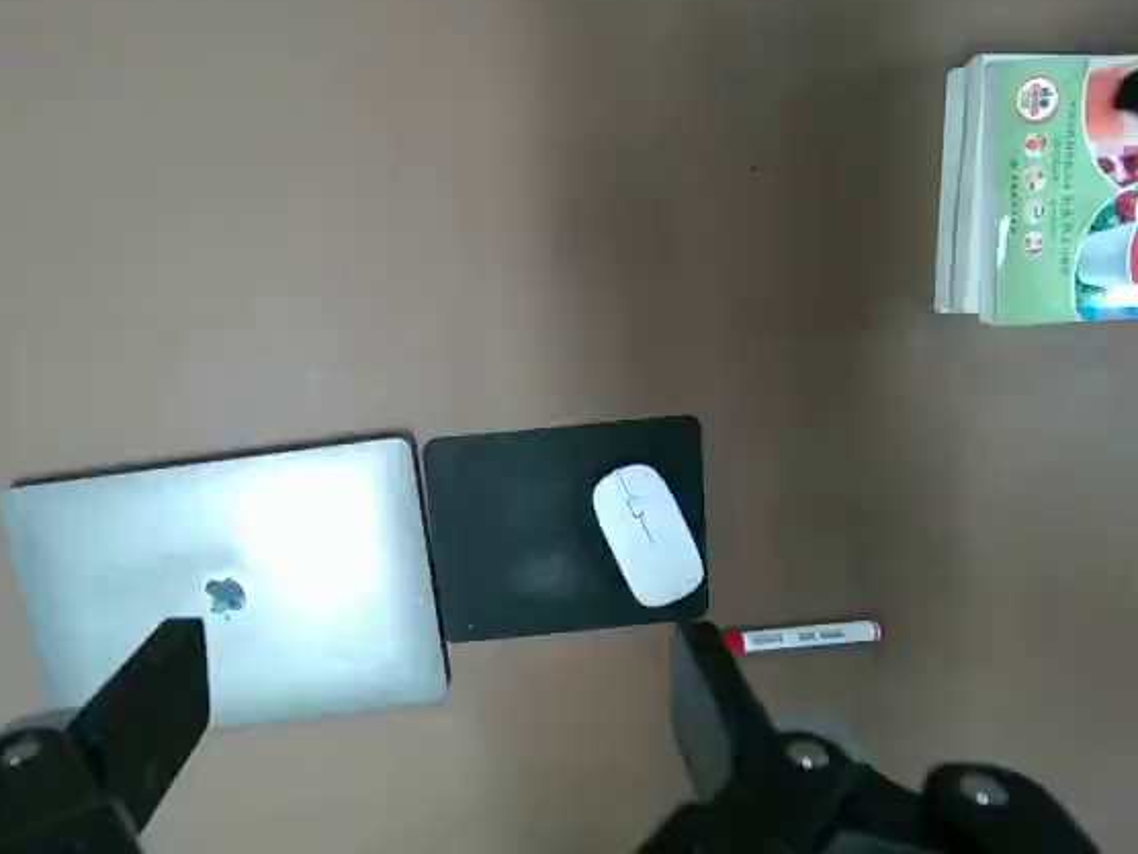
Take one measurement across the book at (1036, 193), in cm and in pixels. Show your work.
True size ≈ 17.7 cm
Edges: (1036, 56), (1036, 322)
Size in the image = 322 - 56 = 266 px
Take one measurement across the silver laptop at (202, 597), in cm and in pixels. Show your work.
True size ≈ 30.4 cm
Edges: (31, 619), (429, 568)
Size in the image = sqrt((429 - 31)^2 + (619 - 568)^2) = 401 px
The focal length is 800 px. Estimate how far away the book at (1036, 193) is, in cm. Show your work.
Depth = focal length * true size / size in the image = 800 * 17.7 / 266 = 53.2 cm
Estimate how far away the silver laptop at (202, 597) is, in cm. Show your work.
Depth = focal length * true size / size in the image = 800 * 30.4 / 401 = 60.6 cm
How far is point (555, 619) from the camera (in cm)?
61.2
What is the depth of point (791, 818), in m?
0.082
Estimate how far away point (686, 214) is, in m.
0.570
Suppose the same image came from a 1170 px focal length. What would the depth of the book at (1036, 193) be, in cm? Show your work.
Depth = focal length * true size / size in the image = 1170 * 17.7 / 266 = 77.9 cm
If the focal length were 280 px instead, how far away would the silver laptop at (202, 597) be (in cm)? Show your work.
Depth = focal length * true size / size in the image = 280 * 30.4 / 401 = 21.2 cm
